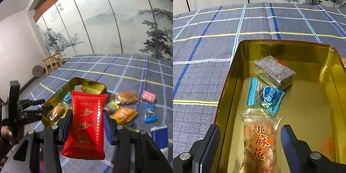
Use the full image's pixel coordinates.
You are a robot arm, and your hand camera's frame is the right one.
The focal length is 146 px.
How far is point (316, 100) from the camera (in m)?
0.216
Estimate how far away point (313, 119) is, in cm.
19.7
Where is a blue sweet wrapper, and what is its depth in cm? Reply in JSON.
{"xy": [266, 95], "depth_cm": 19.8}
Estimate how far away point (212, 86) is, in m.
0.250
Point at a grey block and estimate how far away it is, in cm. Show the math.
Position in the image: (274, 71)
Edges: (256, 61), (290, 84)
Size in pixels = sqrt((290 - 256)^2 + (84 - 61)^2) = 41 px
Physical size ≈ 6.8 cm
Distance from the camera = focal length * physical size / size in pixels = 146 * 6.8 / 41 = 24.2 cm
